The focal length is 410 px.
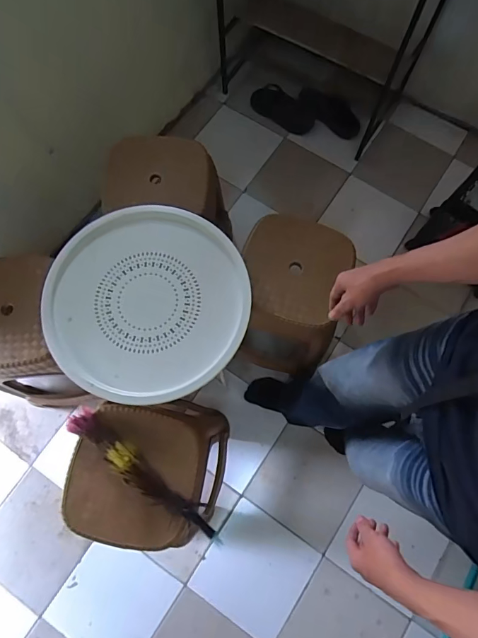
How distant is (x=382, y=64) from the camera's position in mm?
1281

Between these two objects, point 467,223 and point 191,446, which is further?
point 467,223

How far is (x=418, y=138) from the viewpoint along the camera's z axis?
4.936ft

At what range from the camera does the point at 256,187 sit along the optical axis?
1.469 meters

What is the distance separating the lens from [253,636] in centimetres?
114.7

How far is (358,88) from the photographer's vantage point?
1.446 m

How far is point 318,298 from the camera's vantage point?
0.948 m

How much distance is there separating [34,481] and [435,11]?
178.1cm

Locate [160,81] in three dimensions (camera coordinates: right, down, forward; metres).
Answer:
(-0.285, -0.865, 1.486)

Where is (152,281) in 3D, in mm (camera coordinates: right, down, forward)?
(-194, -85, 912)

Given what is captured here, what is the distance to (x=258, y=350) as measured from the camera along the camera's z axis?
119.0 centimetres

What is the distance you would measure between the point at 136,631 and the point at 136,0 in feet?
6.024

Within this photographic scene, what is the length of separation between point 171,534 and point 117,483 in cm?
15.0

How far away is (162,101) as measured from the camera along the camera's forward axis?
155.2cm

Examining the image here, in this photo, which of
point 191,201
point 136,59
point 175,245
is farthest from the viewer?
point 136,59

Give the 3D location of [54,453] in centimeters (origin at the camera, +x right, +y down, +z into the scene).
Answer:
(-63.6, 46.3, 140.2)

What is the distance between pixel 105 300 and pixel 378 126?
1.203 meters

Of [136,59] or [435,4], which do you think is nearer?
[435,4]

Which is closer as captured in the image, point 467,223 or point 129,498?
point 129,498

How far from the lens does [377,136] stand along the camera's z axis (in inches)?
58.83

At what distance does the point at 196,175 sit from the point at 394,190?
824 millimetres

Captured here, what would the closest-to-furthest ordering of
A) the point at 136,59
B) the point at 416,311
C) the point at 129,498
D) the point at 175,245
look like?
the point at 129,498, the point at 175,245, the point at 416,311, the point at 136,59

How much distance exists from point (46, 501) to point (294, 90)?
1.595 meters
